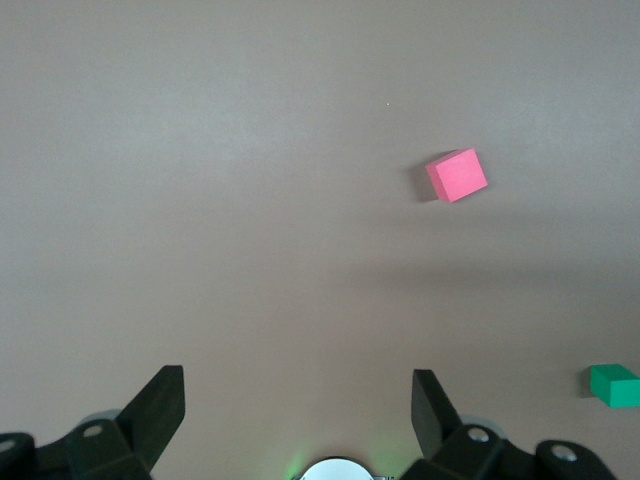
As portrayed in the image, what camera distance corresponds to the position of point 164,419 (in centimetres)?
13.2

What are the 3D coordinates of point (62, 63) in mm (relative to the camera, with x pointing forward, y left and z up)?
(595, 404, 280)

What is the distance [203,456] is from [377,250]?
0.51 meters

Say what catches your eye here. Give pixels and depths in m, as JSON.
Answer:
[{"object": "pink cube", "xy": [457, 174], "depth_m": 0.556}]

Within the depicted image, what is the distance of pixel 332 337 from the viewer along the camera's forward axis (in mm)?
678

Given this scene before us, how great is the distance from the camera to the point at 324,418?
0.71 metres

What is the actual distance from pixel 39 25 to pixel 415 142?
60.2 cm

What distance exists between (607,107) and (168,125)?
0.68 metres

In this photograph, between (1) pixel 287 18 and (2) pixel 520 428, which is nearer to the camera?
(1) pixel 287 18

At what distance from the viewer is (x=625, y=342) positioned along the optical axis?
2.191ft

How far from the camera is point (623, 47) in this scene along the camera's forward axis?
1.882 ft

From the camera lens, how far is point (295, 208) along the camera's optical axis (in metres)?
0.63

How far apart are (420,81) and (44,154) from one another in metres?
0.61

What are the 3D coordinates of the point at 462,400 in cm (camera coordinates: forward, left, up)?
(69.7, -25.2, -28.3)

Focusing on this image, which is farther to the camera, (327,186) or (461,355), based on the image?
(461,355)

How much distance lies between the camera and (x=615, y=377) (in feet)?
2.12

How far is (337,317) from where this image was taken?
670 mm

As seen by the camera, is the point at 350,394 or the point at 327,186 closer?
the point at 327,186
